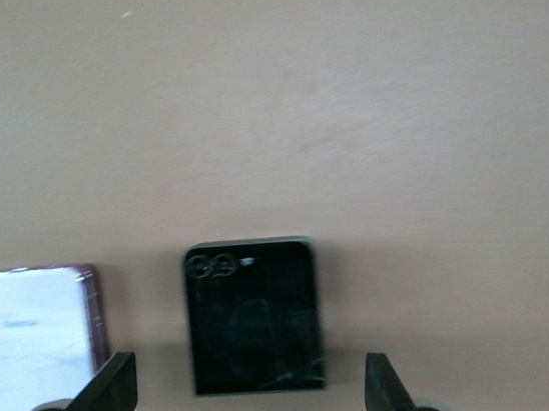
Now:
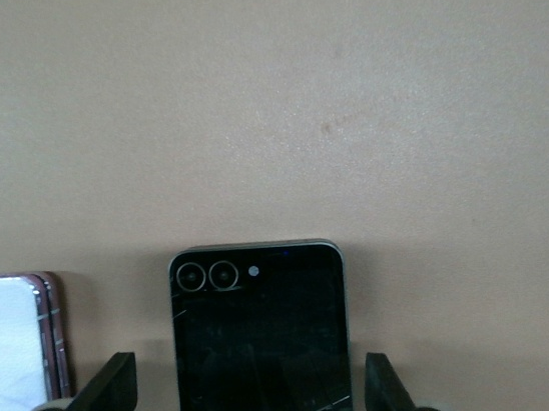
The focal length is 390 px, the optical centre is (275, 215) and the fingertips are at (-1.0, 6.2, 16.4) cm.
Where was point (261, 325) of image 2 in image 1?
[254, 303]
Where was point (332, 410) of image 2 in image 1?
[309, 368]
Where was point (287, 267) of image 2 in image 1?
[272, 258]
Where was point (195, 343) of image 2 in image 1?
[205, 318]
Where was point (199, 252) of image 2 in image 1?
[205, 247]
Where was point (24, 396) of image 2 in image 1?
[74, 358]
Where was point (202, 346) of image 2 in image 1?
[211, 320]
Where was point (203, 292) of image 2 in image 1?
[209, 278]
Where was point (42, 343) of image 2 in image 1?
[86, 318]
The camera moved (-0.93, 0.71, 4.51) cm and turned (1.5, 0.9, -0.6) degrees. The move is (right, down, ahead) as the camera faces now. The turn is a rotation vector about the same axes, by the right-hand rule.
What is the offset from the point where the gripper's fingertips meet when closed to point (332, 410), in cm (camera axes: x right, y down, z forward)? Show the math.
Same point in image 1: (309, 368)
Lens distortion: small
Corrected for the turn = (309, 368) rotated by (-1.5, -0.9, 0.6) degrees = (301, 380)
Parallax in x = 301 - 332 = -31 px
Pixels from centre = 301 - 275 = 26 px
Depth = (focal length · move right - pixels from centre · move ahead) / parallax = (390 · (-0.93) - 26 · 4.51) / (-31) = (-362.7 - 117.26) / (-31) = -479.96 / (-31) = 15.5 cm
Right of the camera = (x - centre x) · depth / focal length = (332 - 275) · 15.5 / 390 = 2.3 cm
Down from the camera = (y - centre y) · depth / focal length = (410 - 215) · 15.5 / 390 = 7.8 cm
From the fingertips = (right, down, depth) - fingertips = (2.3, 7.8, 15.5) - (-1.0, 6.2, 16.4) = (3.3, 1.6, -0.9) cm
Is that point where the fingertips would close? maybe
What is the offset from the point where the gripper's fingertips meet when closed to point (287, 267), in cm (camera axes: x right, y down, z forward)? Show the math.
Same point in image 1: (272, 258)
Lens distortion: small
Corrected for the turn = (272, 258) rotated by (-1.5, -0.9, 0.6) degrees = (265, 268)
Parallax in x = 265 - 287 = -22 px
Pixels from centre = 265 - 275 = -10 px
Depth = (focal length · move right - pixels from centre · move ahead) / parallax = (390 · (-0.93) - (-10) · 4.51) / (-22) = (-362.7 - (-45.1)) / (-22) = -317.6 / (-22) = 14.4 cm
Right of the camera = (x - centre x) · depth / focal length = (287 - 275) · 14.4 / 390 = 0.4 cm
Down from the camera = (y - centre y) · depth / focal length = (267 - 215) · 14.4 / 390 = 1.9 cm
From the fingertips = (right, down, depth) - fingertips = (0.4, 1.9, 14.4) - (-1.0, 6.2, 16.4) = (1.4, -4.3, -2.0) cm
Is that point where the fingertips would close? no
